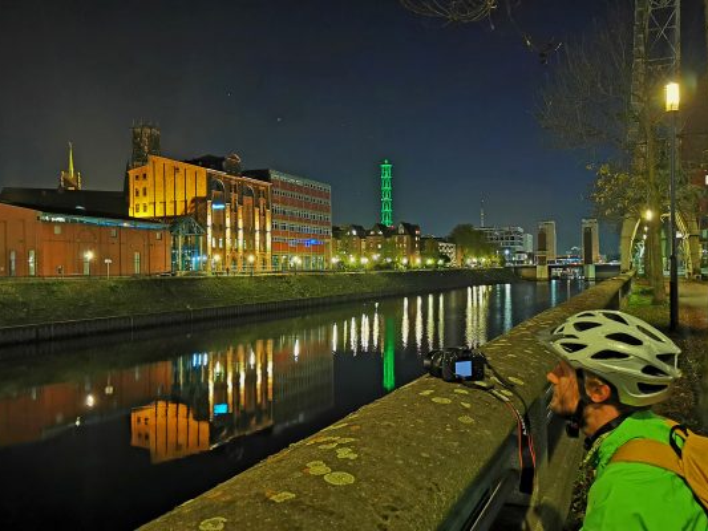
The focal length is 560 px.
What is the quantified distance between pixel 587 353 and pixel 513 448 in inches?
72.2

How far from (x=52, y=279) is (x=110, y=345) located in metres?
10.9

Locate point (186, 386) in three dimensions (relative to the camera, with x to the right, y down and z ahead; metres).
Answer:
(-8.06, 5.86, 26.99)

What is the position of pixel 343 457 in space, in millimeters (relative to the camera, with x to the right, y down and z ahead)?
(-48, 885, 2562)

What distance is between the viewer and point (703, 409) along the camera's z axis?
22.5 feet

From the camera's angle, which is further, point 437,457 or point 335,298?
point 335,298

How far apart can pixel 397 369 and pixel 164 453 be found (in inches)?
604

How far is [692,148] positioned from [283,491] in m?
62.4

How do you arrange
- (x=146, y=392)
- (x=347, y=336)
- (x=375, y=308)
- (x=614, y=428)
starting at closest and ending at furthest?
(x=614, y=428) → (x=146, y=392) → (x=347, y=336) → (x=375, y=308)

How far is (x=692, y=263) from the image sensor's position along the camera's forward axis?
191ft

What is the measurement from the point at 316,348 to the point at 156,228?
117 feet

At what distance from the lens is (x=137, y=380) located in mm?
28570

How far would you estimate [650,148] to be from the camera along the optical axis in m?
23.4

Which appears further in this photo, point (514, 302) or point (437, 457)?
point (514, 302)

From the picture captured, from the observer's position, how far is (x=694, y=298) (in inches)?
1211

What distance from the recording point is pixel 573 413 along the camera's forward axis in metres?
2.31

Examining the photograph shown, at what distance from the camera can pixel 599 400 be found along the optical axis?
224 cm

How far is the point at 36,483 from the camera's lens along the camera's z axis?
51.7 feet

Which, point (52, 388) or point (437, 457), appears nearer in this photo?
point (437, 457)

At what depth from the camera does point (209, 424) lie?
21.0 metres

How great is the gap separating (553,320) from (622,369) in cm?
682

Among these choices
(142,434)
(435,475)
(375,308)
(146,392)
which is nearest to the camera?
(435,475)

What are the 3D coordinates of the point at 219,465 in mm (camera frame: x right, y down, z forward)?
(-4056, 6059, 16936)
